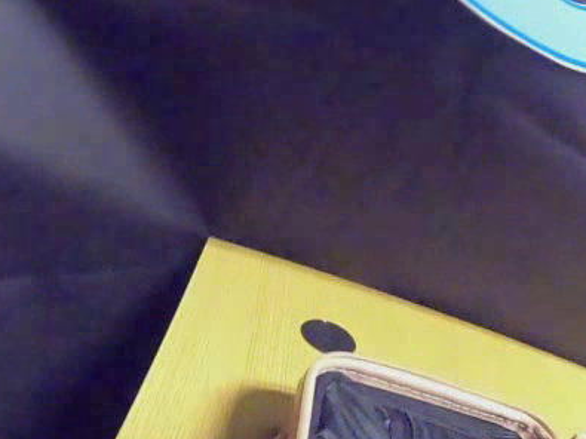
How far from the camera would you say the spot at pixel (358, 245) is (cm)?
53.0 cm

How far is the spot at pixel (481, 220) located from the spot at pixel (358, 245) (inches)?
5.7 in

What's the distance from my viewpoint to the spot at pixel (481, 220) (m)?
0.486 m

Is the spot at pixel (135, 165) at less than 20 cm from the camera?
no

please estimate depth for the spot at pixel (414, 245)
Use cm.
51.8 cm

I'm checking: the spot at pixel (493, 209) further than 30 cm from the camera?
yes

